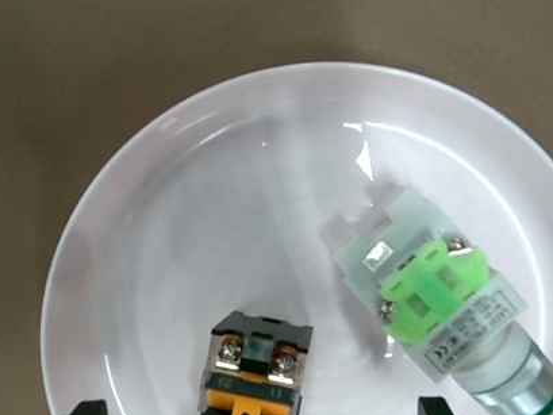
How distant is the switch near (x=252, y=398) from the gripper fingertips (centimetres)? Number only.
1.6
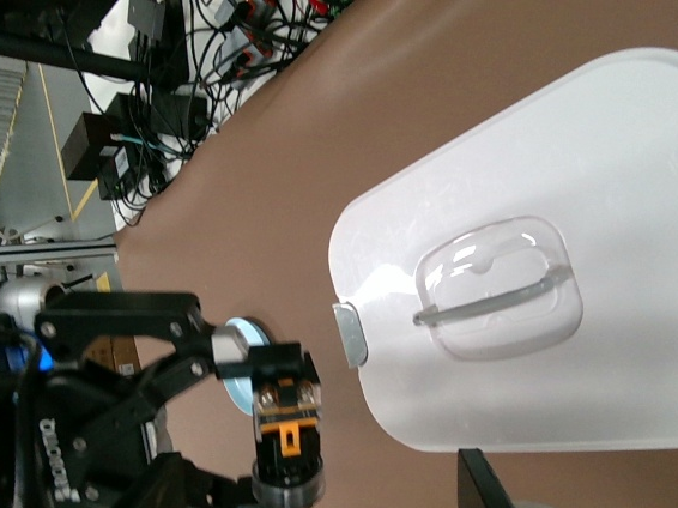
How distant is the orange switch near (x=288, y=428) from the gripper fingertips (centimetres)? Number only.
4.6
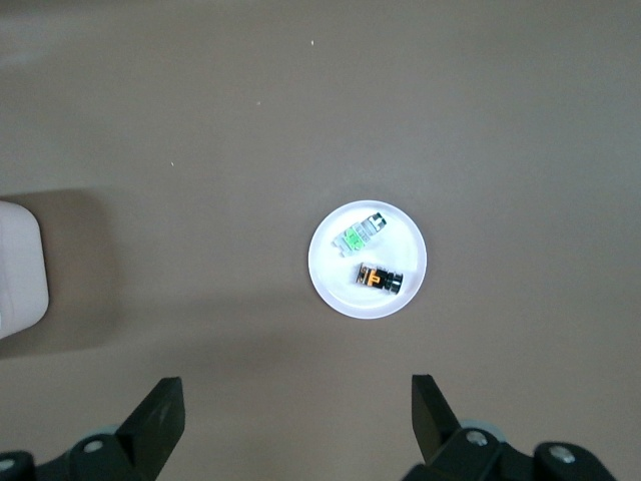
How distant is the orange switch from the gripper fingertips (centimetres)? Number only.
43.0
